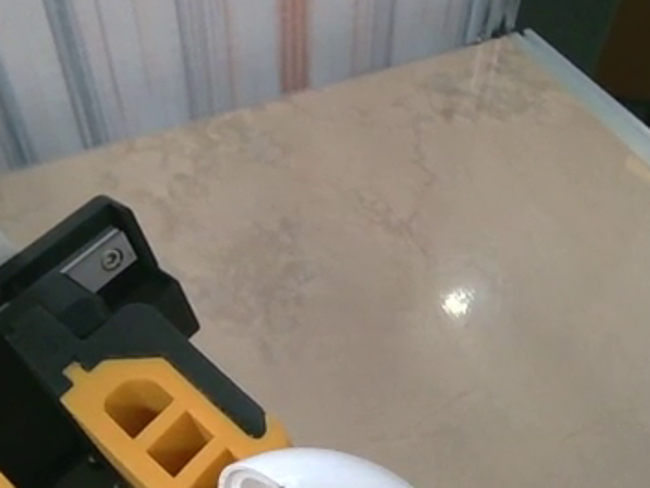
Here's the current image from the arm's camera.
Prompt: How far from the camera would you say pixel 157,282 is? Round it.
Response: 7 inches

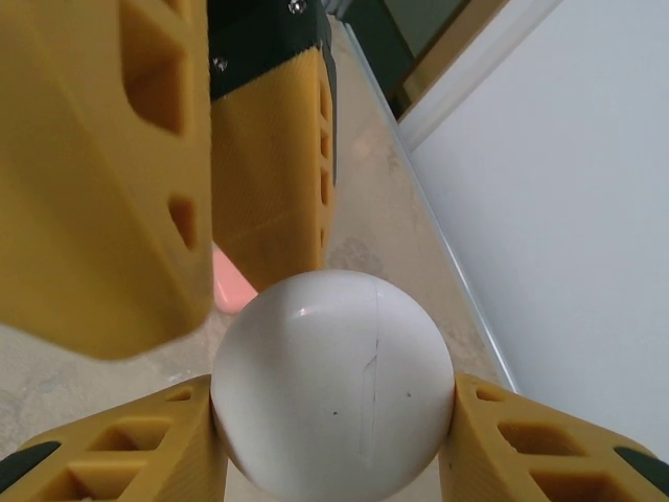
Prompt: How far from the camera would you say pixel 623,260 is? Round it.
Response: 18 inches

